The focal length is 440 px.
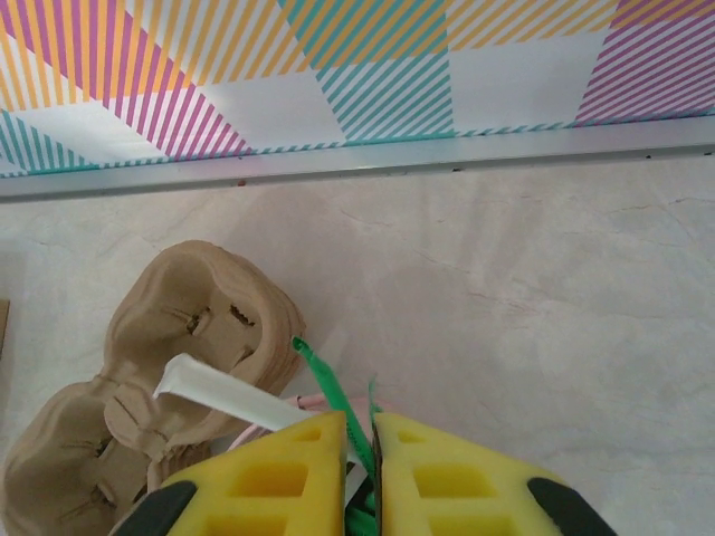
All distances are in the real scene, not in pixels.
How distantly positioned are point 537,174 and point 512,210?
32 mm

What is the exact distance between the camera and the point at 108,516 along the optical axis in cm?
28.7

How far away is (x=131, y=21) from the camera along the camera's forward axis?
25.5 centimetres

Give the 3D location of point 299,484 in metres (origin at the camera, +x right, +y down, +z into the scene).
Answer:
(-0.008, 0.032, 0.066)

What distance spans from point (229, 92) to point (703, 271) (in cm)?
33.9

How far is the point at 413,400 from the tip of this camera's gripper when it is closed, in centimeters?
21.9

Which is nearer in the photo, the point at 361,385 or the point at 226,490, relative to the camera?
the point at 226,490

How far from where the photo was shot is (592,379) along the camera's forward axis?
0.908 ft

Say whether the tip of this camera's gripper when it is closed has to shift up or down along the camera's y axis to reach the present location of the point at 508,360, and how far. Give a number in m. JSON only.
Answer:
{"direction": "down", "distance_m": 0.025}

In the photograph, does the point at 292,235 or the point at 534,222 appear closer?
the point at 534,222

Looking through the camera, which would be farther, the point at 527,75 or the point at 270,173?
the point at 270,173

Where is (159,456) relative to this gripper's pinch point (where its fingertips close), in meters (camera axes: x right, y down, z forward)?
(-0.112, 0.071, 0.155)

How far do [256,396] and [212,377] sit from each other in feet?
0.080

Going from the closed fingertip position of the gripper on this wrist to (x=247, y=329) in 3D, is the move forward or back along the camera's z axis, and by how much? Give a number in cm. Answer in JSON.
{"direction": "forward", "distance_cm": 19.8}

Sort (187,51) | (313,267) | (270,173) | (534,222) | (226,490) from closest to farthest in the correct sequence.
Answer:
(226,490)
(187,51)
(534,222)
(313,267)
(270,173)

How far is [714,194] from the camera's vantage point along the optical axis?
0.284 metres

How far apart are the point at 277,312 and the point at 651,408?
9.20 inches

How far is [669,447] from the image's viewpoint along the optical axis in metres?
0.258

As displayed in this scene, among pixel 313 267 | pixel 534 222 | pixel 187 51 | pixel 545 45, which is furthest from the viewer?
pixel 313 267

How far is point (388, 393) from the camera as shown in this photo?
0.306 m

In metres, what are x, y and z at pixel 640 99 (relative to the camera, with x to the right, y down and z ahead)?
(0.199, -0.117, 0.300)

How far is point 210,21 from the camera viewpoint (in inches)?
9.93

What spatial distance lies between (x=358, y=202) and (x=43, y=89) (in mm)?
249

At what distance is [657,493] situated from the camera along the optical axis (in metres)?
0.255

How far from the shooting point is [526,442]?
0.278 m

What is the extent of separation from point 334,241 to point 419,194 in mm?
74

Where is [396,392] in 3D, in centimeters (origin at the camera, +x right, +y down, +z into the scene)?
(3.0, 8.5, 30.5)
